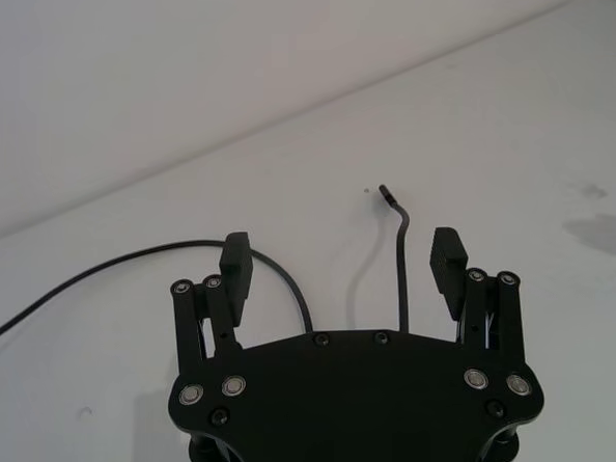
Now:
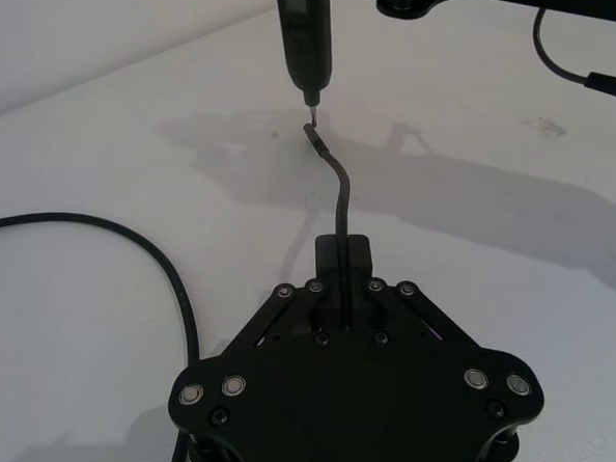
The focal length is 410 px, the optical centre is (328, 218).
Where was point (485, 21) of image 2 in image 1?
[537, 101]
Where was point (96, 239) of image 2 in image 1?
hidden
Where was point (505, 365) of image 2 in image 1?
on the gripper
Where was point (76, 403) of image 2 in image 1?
hidden
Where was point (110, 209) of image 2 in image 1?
hidden
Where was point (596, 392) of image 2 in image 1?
[611, 402]
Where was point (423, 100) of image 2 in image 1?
[480, 171]
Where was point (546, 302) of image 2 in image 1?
[573, 333]
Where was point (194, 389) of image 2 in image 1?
on the gripper
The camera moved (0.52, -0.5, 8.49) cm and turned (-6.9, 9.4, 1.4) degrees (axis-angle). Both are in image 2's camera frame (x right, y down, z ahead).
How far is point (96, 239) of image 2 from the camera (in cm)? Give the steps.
In image 1: hidden, so can't triangulate
Estimated depth: about 24.8 cm
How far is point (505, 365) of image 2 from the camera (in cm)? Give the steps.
In image 1: it moves with the camera, so can't triangulate
Estimated depth: about 9.9 cm
